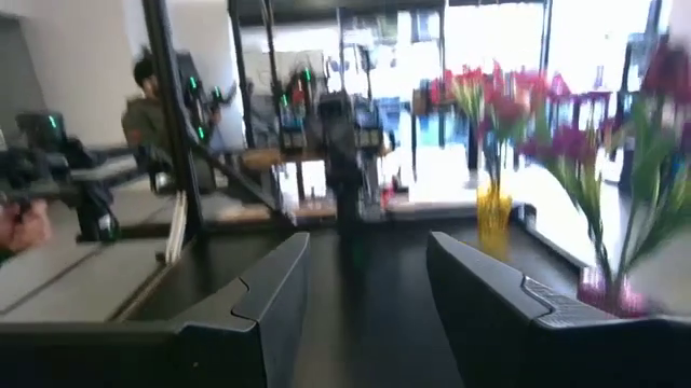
Which is nearer to us in this shot, the surface at x=319, y=111 or the surface at x=97, y=56?
The surface at x=319, y=111.

camera to the surface at x=461, y=274 distance pls
8.4 cm.

Need depth of the surface at x=215, y=247 from the camera.
75.8 cm.

How far is the surface at x=460, y=205 from where the picture was taken?
81.7 cm.

Estimate the camera's range to the surface at x=73, y=148.
73.2 cm.

